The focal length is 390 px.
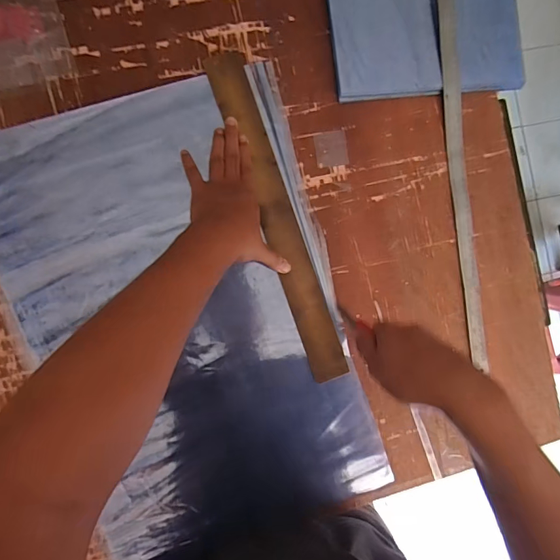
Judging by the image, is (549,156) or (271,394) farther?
(549,156)

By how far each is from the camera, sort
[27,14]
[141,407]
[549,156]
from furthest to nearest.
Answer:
[549,156] > [27,14] > [141,407]

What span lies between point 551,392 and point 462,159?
0.369 m

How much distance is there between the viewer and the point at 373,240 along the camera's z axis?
0.537 metres

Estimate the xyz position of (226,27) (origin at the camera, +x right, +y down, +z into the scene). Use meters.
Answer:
(-0.070, -0.330, 0.507)

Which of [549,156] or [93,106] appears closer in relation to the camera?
[93,106]

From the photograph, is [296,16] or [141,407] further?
[296,16]

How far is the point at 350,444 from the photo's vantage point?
531 millimetres

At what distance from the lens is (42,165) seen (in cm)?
46.2

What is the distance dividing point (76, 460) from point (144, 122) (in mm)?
398

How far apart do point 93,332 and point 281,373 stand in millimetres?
301

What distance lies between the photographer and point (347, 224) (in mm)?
531

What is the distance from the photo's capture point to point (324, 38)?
52.4 centimetres

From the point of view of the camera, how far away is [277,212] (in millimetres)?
506

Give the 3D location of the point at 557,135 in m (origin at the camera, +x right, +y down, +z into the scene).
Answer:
(1.125, -0.586, 1.574)

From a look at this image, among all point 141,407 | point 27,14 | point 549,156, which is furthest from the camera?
point 549,156

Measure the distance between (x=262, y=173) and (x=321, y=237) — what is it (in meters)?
0.114

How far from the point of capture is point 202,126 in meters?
0.488

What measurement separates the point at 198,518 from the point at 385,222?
471 millimetres

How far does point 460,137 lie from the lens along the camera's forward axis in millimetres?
550

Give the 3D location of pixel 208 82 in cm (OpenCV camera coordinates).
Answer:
(-9.1, -25.1, 49.4)

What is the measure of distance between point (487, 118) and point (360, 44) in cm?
21.1

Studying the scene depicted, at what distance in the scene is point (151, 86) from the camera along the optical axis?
1.620 feet
